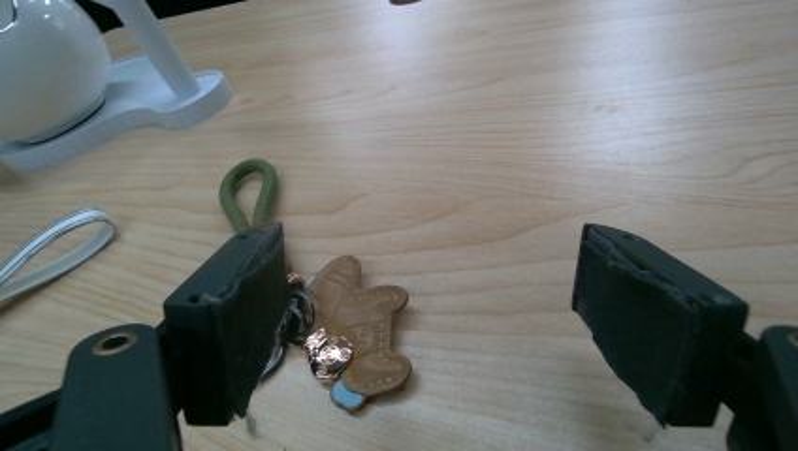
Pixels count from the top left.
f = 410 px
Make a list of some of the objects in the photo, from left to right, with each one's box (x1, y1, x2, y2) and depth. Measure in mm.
white desk lamp: [0, 0, 233, 171]; 306 mm
brown bear keychain: [303, 256, 412, 412]; 133 mm

